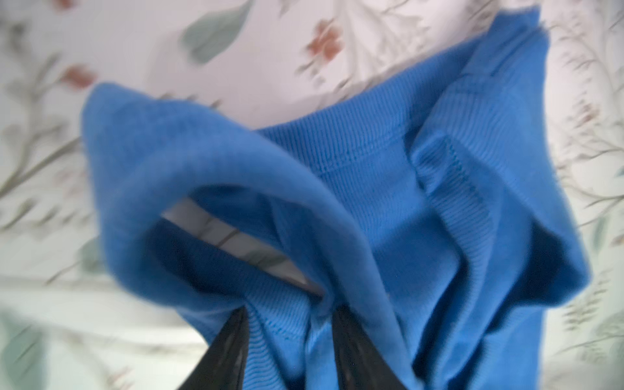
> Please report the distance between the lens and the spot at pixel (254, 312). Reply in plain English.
From where the picture was taken, the spot at pixel (254, 312) is about 9.0 cm away.
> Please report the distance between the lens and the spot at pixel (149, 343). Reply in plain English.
From where the picture was taken, the spot at pixel (149, 343) is about 9.0 cm away.
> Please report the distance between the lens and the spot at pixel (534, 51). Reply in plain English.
From where the picture was taken, the spot at pixel (534, 51) is about 9.2 cm away.
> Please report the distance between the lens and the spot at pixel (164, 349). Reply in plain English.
From where the picture was taken, the spot at pixel (164, 349) is about 9.2 cm away.
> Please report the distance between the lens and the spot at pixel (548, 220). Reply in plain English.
From where the picture was taken, the spot at pixel (548, 220) is about 9.9 cm away.
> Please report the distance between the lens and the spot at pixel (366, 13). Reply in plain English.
From where the picture was taken, the spot at pixel (366, 13) is about 8.8 cm away.
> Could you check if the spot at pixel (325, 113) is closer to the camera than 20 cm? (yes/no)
Yes.
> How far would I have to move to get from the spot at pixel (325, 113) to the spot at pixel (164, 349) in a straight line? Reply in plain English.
Taking depth into account, the spot at pixel (325, 113) and the spot at pixel (164, 349) are 11.3 cm apart.
